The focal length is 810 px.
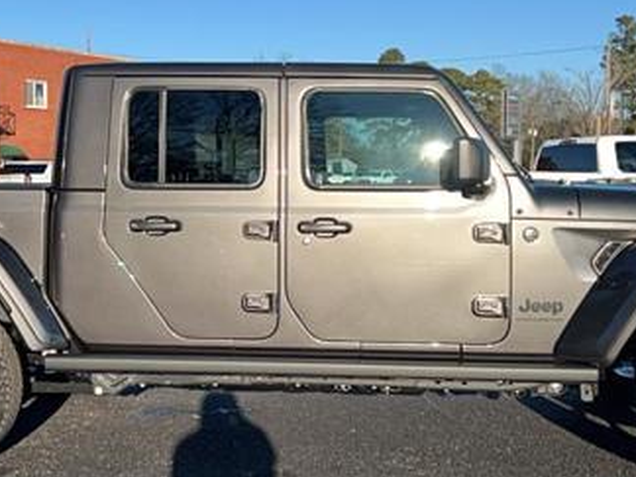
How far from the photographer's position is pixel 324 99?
405 centimetres

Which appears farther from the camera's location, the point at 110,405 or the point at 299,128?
the point at 110,405

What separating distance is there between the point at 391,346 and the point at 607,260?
3.66 ft

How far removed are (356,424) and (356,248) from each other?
1466mm

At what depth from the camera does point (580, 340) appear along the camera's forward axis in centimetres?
389

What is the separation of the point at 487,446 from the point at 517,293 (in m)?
1.09

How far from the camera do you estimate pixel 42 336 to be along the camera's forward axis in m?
3.85

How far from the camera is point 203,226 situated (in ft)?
13.0

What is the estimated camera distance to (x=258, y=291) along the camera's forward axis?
13.0 feet

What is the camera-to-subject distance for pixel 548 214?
3941mm

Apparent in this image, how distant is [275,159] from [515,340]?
1.46 meters

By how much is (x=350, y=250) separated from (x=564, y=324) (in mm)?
1081

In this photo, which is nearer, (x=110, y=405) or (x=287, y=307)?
(x=287, y=307)

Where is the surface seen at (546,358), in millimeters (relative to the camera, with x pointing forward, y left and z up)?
(3985, -1101, -574)

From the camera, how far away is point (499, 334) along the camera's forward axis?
13.0 ft

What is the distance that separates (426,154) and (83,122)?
1.75 m

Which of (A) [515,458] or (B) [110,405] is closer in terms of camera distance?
(A) [515,458]

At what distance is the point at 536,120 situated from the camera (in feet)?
173

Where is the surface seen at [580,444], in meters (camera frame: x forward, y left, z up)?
(4.64, -1.46, -1.14)

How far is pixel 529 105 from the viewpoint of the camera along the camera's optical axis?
174 ft

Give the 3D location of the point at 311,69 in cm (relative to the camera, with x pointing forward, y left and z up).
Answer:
(406, 4, 86)
